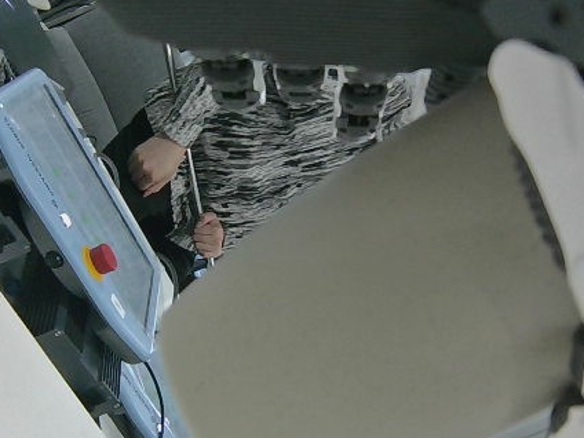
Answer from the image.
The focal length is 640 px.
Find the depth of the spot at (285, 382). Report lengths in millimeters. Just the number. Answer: 115
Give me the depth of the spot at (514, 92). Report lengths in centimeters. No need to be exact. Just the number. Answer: 8
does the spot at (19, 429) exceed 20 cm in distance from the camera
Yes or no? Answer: Yes.
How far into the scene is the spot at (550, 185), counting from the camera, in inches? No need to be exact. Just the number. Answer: 3
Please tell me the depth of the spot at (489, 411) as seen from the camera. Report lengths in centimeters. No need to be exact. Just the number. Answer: 11
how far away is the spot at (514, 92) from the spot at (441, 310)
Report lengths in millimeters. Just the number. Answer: 41
